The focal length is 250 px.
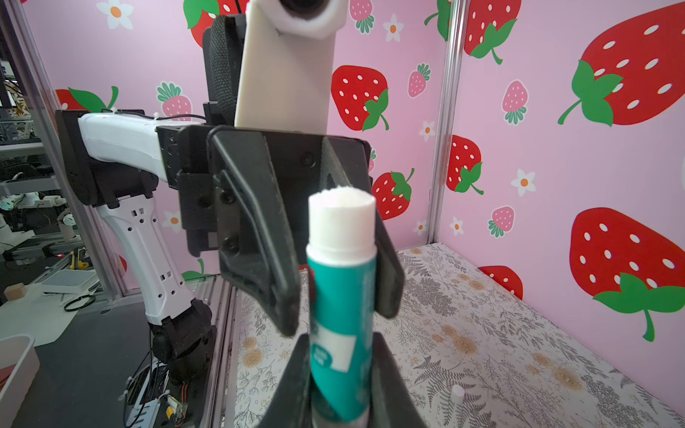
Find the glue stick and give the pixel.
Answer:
[341, 283]

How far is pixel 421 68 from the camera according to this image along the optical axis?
757 mm

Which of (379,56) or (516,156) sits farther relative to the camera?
(379,56)

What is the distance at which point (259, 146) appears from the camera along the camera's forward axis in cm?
11.3

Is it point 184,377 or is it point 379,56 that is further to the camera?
point 379,56

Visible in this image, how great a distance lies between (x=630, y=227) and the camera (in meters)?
0.457

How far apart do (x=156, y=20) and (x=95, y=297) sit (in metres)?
0.705

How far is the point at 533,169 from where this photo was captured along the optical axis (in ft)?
1.975

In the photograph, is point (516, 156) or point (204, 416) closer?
point (204, 416)

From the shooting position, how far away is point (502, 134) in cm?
66.9

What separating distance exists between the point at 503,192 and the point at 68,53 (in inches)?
42.54

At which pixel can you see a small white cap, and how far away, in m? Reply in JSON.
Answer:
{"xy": [457, 392], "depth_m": 0.456}

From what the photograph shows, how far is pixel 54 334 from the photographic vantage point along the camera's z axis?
57.9 centimetres

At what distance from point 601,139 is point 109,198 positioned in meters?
0.849

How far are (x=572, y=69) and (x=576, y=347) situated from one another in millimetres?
544

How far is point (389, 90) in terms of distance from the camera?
74.9cm

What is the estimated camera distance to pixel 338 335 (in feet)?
0.227

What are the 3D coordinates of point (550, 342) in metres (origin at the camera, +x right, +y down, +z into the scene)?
(0.452, 0.262, 0.549)

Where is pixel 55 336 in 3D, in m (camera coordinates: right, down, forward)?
(-0.675, 0.269, 0.574)
